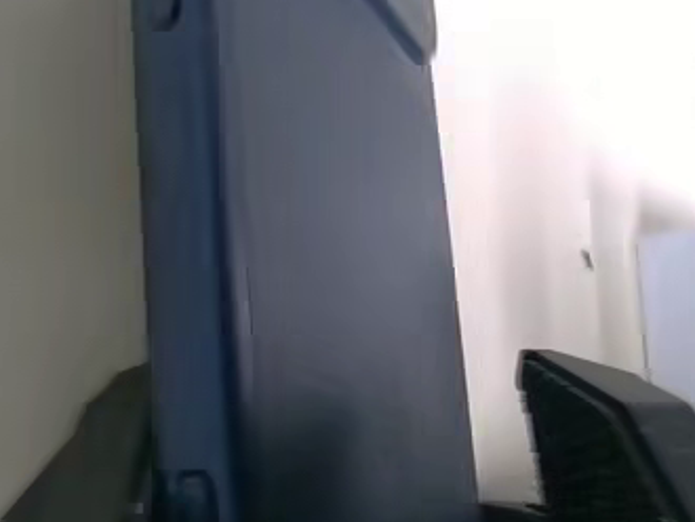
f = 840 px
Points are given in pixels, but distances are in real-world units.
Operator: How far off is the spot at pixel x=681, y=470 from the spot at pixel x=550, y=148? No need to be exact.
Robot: 147 mm
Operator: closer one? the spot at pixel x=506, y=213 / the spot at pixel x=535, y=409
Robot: the spot at pixel x=535, y=409
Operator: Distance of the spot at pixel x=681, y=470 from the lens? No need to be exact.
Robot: 71 mm
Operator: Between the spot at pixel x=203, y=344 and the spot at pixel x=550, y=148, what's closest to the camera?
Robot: the spot at pixel x=203, y=344
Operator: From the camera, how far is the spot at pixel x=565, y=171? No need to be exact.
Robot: 212 mm
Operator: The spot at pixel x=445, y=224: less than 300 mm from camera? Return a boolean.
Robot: true
